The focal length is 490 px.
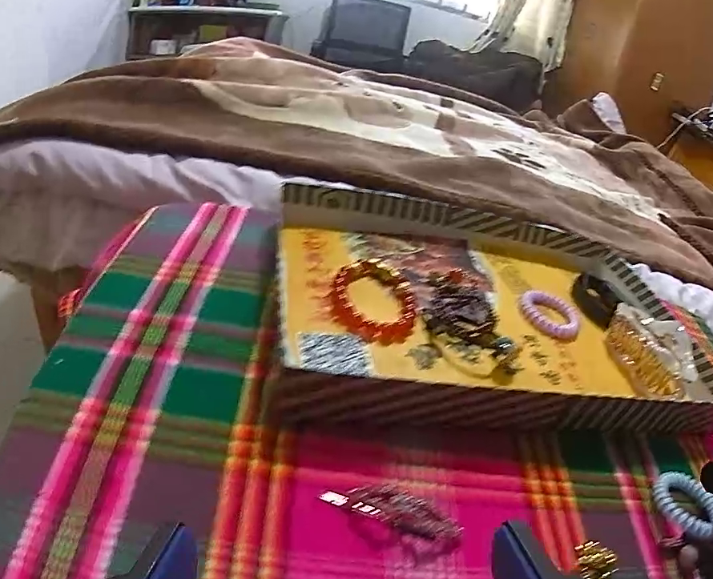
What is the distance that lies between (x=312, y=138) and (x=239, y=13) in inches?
71.13

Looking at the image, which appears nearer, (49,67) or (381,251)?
(381,251)

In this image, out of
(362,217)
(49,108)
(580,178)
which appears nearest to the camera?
(362,217)

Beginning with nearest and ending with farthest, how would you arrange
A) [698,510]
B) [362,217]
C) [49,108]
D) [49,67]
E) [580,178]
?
[698,510], [362,217], [49,108], [580,178], [49,67]

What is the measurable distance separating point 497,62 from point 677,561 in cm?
261.4

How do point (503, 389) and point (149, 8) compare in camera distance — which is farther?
point (149, 8)

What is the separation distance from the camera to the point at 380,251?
1.274 feet

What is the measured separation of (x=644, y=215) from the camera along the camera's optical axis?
1.116m

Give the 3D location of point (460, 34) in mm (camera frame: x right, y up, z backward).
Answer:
(572, 1470, -2485)

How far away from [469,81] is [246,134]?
6.073 ft

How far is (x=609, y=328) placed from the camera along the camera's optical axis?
1.149 feet

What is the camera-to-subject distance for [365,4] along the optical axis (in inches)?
93.05

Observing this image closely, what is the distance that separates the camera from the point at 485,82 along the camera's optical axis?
225.8 cm

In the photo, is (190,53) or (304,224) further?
(190,53)

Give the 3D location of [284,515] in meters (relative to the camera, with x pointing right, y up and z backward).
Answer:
(-0.029, -0.089, -0.180)

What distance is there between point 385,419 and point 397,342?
70 millimetres

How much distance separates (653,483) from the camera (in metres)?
0.238

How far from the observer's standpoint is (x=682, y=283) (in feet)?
2.552

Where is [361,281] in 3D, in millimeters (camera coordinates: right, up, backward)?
(4, 6, -342)

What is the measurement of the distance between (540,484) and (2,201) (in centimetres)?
68.9

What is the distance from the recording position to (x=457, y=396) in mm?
224

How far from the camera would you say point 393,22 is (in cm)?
240.8

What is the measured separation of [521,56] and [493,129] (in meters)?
1.409
